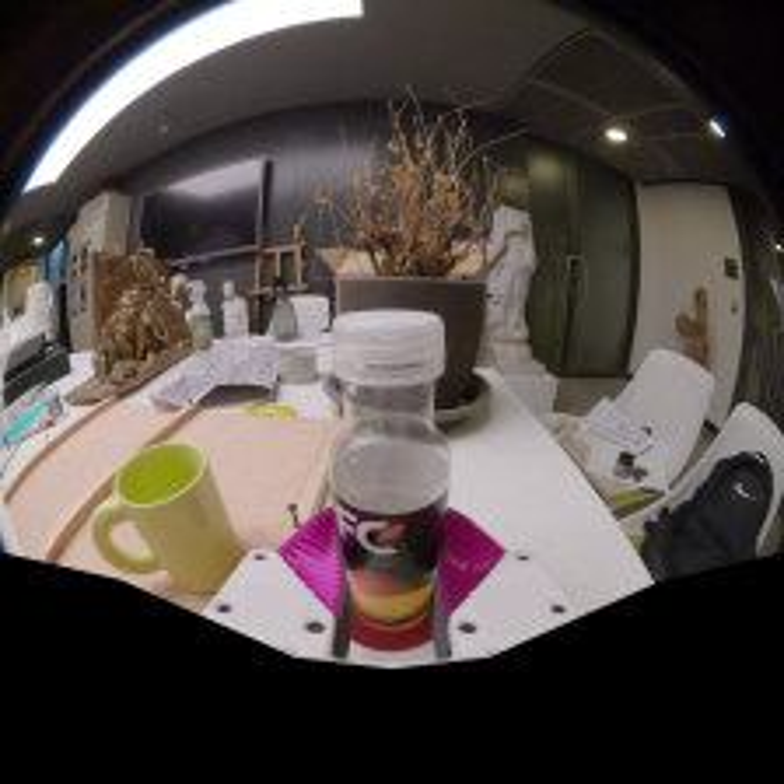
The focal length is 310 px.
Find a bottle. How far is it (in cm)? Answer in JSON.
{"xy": [390, 460], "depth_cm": 9.8}
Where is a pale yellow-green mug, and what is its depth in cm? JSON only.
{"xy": [190, 540], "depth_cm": 14.3}
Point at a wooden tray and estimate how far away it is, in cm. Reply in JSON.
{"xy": [264, 467], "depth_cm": 32.5}
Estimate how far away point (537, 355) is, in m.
2.95
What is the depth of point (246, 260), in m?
2.24
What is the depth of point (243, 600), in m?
0.06
